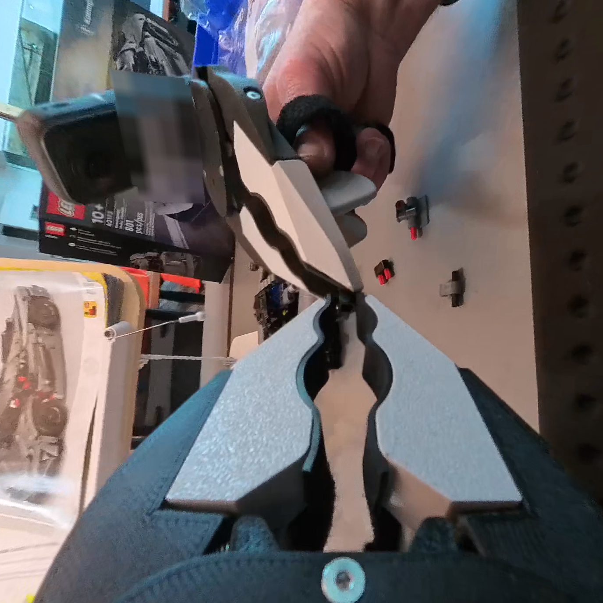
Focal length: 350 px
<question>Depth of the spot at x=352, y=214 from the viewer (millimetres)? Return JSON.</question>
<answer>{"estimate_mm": 215}</answer>
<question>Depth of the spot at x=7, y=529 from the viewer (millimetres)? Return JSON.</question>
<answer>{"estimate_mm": 408}</answer>
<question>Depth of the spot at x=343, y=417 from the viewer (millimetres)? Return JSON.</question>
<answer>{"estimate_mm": 314}</answer>
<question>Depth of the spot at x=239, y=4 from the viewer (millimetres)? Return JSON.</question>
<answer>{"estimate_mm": 517}</answer>
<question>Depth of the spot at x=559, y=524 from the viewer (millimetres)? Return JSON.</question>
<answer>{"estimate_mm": 50}</answer>
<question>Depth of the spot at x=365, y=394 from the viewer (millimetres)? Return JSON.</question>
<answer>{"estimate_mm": 291}</answer>
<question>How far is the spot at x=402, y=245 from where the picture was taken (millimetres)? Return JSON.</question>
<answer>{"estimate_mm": 279}</answer>
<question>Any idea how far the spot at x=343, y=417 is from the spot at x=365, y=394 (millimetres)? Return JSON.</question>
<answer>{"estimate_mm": 39}</answer>
